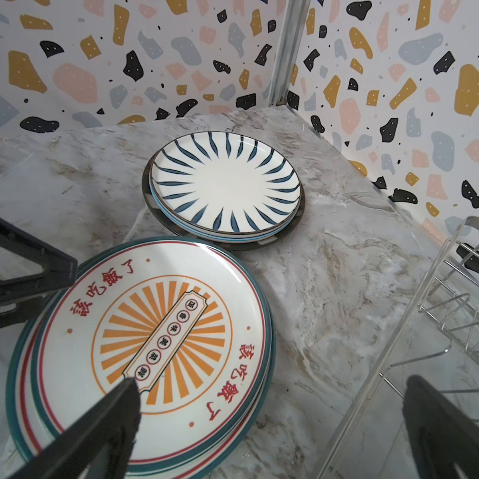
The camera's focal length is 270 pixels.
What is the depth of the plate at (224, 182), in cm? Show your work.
Actual span ≈ 20.2 cm
Edges: (150, 185), (299, 185)
Span in the image = 299 − 150 = 149 px
Distance = focal length × actual span / span in the image = 270 × 20.2 / 149 = 36.6 cm
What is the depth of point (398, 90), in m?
0.46
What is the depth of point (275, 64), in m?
0.62
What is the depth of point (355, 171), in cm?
52.8
